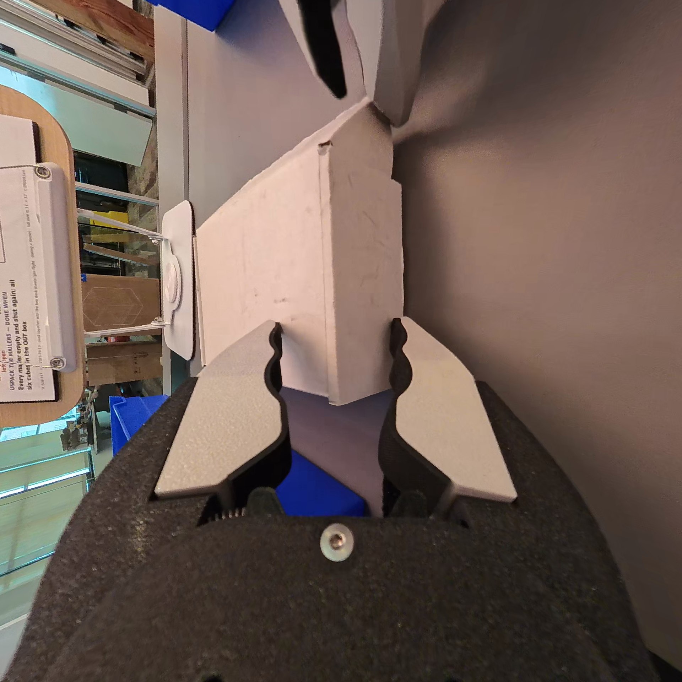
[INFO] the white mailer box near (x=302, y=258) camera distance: 127 mm
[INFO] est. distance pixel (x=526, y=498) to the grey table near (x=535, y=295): 79 mm
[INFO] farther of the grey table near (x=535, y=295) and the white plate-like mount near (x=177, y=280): the white plate-like mount
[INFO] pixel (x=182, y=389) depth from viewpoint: 86 mm
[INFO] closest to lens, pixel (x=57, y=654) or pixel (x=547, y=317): pixel (x=57, y=654)
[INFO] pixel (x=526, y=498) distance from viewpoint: 60 mm
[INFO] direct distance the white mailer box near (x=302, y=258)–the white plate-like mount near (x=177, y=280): 379 mm
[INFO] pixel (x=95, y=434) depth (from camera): 4600 mm
